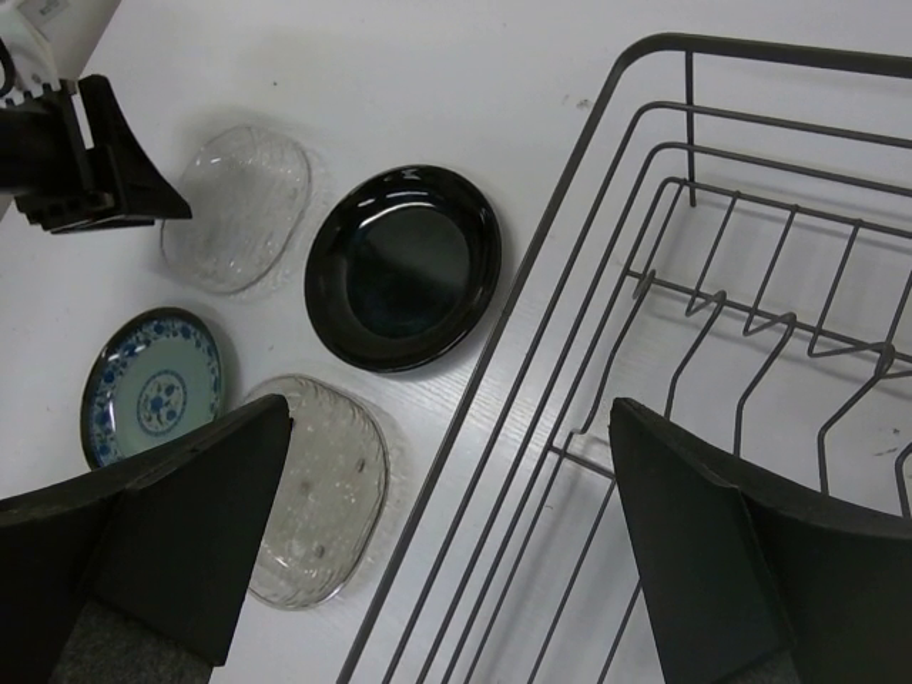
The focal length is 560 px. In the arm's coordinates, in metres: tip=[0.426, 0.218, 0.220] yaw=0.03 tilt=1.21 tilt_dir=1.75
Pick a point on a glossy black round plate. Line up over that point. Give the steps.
Glossy black round plate: pixel (403, 267)
Spot straight below the gripper: (581, 466)
Gap right in the image ≈ -0.116 m
Gap up in the image ≈ 0.142 m
Image right, in the arm's axes = (cos(yaw), sin(yaw)) = (cos(0.03), sin(0.03)) = (1.000, 0.030)
Image up, in the arm's axes = (-sin(yaw), cos(yaw)) = (-0.030, 1.000)
Move = gap right × image right + gap up × image up = -0.116 × (1.000, 0.030) + 0.142 × (-0.030, 1.000) = (-0.120, 0.139) m
Goal = tip + move = (0.426, 0.218) + (-0.120, 0.139) = (0.306, 0.357) m
Distance to move = √((-0.120)² + 0.139²) = 0.184 m
Lined up to begin with (within 0.02 m)? 0.184 ≥ 0.02, so no
